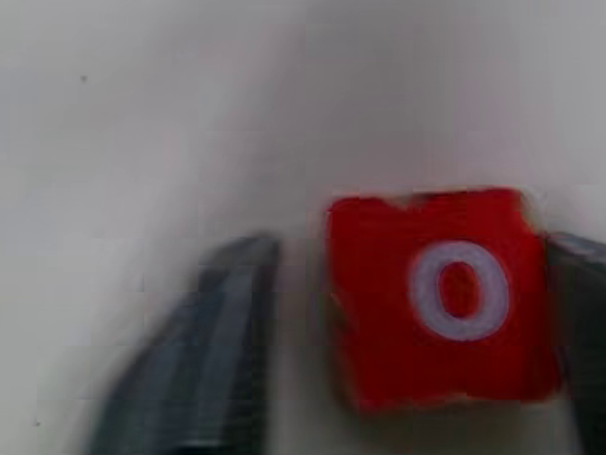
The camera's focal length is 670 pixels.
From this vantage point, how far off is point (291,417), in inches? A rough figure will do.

Depth: 4 in.

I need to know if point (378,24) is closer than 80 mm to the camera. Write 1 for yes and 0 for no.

0

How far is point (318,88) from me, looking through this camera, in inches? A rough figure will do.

Its depth is about 5 in.

